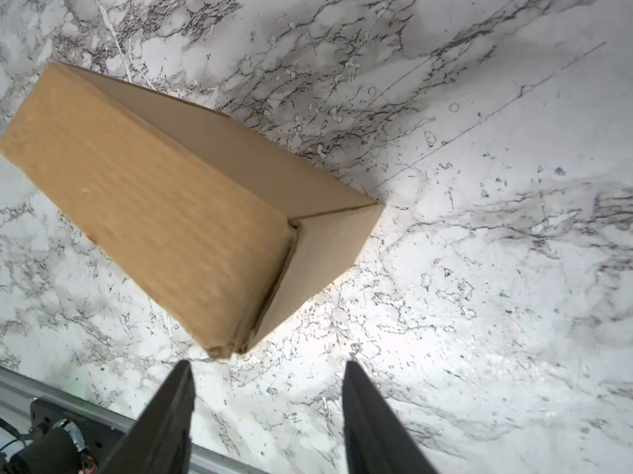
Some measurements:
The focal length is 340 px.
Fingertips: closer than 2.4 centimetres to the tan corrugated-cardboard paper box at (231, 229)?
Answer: no
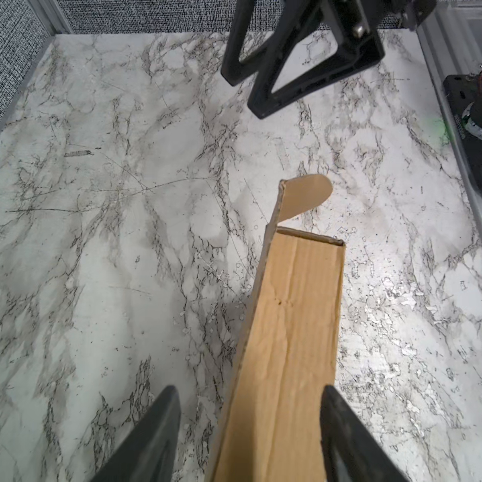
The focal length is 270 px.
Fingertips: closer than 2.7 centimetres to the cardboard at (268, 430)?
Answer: no
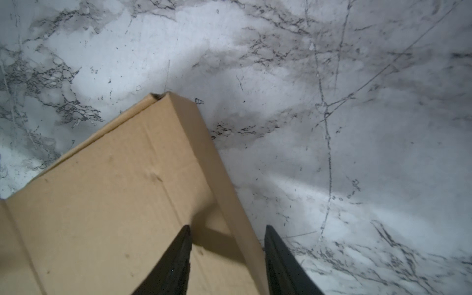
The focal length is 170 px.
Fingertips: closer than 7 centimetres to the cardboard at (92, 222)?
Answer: no
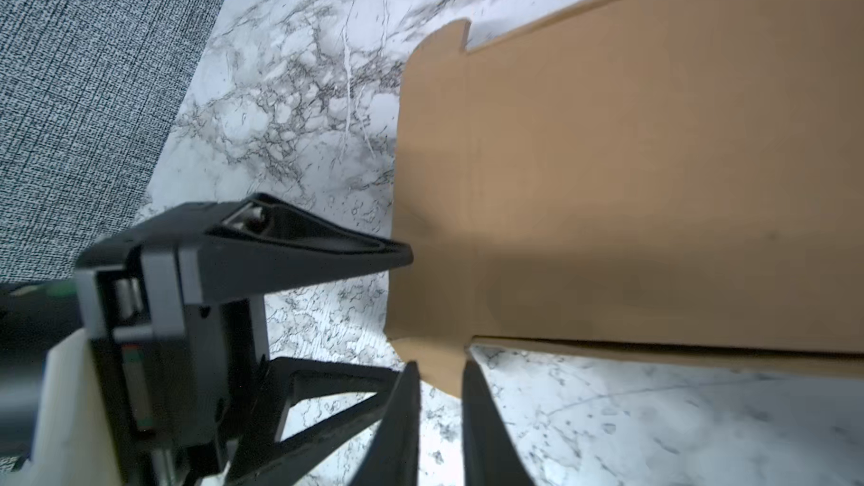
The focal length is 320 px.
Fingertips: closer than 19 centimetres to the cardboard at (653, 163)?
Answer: yes
